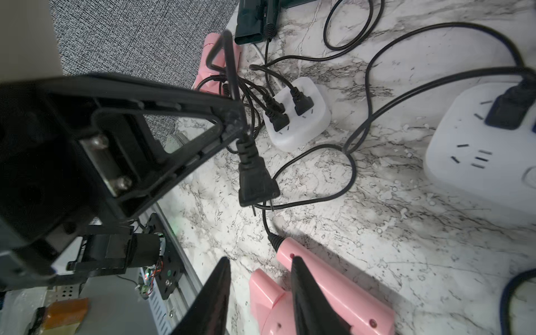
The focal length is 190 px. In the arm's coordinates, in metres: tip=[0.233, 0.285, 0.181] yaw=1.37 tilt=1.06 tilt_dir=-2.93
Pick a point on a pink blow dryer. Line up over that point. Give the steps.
Pink blow dryer: at (338, 291)
Going straight down, the gripper lands at: (346, 267)
Gap right in the image ≈ -0.004 m
Gap up in the image ≈ -0.020 m
Image right, in the arm's axes = (cos(yaw), sin(yaw)) = (cos(1.37), sin(1.37)) = (0.199, 0.980)
Image up, in the arm's axes = (-sin(yaw), cos(yaw)) = (-0.980, 0.199)
Move = gap right * image right + gap up * image up = -0.004 * (0.199, 0.980) + (-0.020) * (-0.980, 0.199) = (0.019, -0.008) m
New position = tip + move = (0.233, 0.285) + (0.019, -0.008) = (0.252, 0.277) m
Length of the move = sqrt(0.019^2 + (-0.008)^2) = 0.021 m
Lined up already (within 0.02 m)? 0.021 >= 0.02, so no
